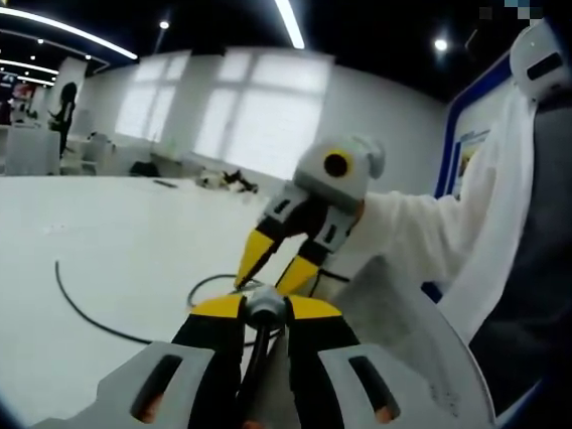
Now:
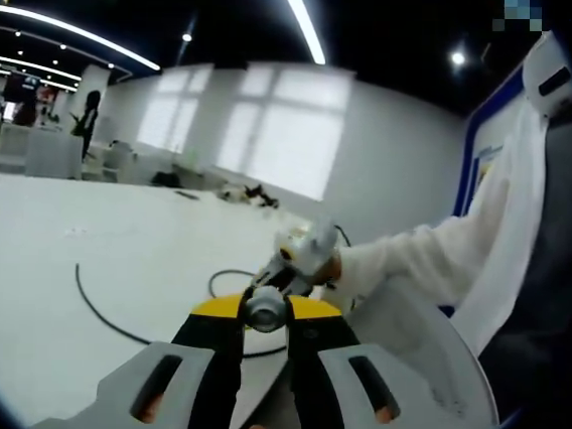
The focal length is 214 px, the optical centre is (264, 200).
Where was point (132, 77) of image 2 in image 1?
[109, 67]
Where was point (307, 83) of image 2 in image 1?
[285, 67]
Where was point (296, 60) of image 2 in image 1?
[274, 46]
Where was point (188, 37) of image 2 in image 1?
[166, 25]
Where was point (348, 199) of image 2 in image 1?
hidden
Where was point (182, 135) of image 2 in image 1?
[160, 124]
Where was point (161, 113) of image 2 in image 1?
[139, 102]
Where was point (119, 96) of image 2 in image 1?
[96, 87]
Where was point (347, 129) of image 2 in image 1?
[327, 113]
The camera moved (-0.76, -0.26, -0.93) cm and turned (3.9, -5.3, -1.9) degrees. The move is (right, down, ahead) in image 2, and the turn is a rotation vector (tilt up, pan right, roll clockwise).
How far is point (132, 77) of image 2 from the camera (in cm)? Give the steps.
In image 1: (109, 67)
Lens distortion: too large to triangulate
Depth ≈ 368.0 cm
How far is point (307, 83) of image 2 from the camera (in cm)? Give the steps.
In image 1: (285, 67)
Lens distortion: too large to triangulate
Depth ≈ 244.4 cm
